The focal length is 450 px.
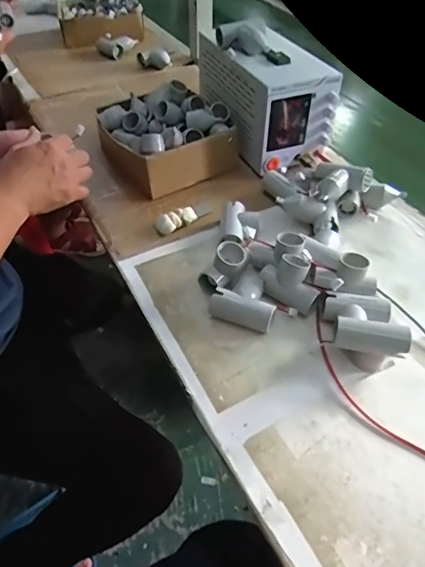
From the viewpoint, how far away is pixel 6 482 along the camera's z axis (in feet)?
3.623

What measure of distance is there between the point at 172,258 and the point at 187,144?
0.198 meters

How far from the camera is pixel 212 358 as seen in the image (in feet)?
1.635

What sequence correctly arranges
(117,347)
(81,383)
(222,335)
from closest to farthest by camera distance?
(222,335)
(81,383)
(117,347)

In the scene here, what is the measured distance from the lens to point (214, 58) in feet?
2.522

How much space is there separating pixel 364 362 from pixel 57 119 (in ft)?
2.574

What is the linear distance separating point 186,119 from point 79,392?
45.0cm

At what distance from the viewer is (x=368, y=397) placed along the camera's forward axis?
18.29 inches

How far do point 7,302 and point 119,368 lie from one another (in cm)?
64.3

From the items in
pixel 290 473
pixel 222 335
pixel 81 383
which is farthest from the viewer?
pixel 81 383

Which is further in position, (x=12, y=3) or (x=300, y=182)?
(x=12, y=3)

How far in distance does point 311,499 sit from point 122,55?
3.617 feet

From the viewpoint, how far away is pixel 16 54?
3.915 ft

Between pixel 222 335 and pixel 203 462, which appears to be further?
pixel 203 462

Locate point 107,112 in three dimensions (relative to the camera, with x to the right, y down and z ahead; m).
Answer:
(-0.174, -0.282, 0.736)

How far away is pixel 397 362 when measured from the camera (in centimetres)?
49.3

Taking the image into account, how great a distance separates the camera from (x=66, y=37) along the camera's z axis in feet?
3.737

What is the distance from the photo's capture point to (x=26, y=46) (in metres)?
1.239

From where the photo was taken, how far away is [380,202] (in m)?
0.669

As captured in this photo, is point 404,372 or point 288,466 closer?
point 288,466

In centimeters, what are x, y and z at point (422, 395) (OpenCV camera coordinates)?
(22.1, 11.8, 46.7)

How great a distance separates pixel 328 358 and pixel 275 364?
0.060 metres

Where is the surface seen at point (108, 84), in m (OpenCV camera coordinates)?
(-0.236, -0.451, 1.010)
